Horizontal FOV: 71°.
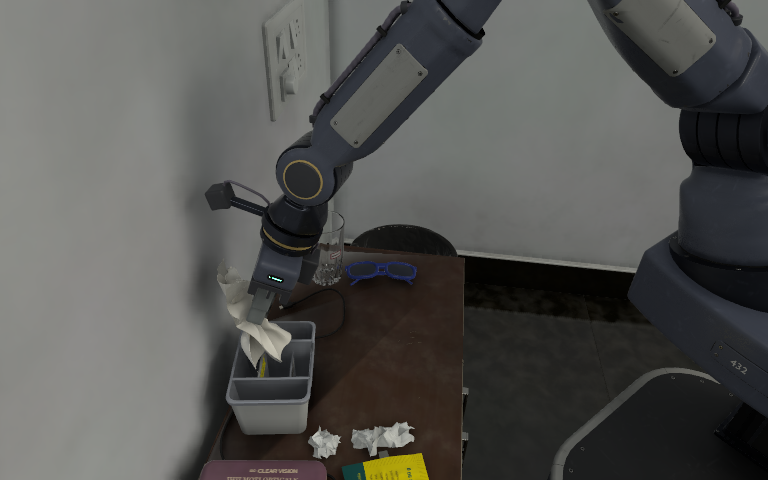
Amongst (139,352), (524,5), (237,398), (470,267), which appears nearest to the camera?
(139,352)

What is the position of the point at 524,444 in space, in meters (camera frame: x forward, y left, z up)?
(1.201, -0.311, -0.452)

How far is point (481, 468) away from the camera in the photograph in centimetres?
115.1

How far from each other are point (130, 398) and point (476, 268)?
3.879 feet

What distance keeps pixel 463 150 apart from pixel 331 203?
0.392 m

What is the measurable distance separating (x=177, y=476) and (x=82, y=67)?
0.499 metres

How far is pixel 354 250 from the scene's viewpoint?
107.4 cm

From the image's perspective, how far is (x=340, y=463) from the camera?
708 mm

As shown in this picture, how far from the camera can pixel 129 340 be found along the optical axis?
53.1 cm

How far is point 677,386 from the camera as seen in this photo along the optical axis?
1.028 m

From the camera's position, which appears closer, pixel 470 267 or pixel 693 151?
pixel 693 151

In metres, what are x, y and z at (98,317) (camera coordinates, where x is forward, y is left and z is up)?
(0.476, 0.250, -0.068)

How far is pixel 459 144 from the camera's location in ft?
4.569

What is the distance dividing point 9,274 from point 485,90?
1.124 metres

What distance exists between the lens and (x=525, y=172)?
141.6 cm

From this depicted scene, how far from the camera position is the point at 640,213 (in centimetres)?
144.4

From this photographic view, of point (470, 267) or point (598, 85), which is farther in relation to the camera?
point (470, 267)

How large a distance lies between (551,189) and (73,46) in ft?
4.032

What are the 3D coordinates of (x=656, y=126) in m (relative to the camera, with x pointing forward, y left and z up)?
(1.300, -0.653, 0.272)

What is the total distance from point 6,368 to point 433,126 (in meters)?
1.134

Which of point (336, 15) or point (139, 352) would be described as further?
point (336, 15)

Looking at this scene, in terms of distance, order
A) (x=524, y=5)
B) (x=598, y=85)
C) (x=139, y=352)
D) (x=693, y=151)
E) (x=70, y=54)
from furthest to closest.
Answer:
(x=598, y=85) → (x=524, y=5) → (x=693, y=151) → (x=139, y=352) → (x=70, y=54)

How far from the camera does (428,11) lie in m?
0.452
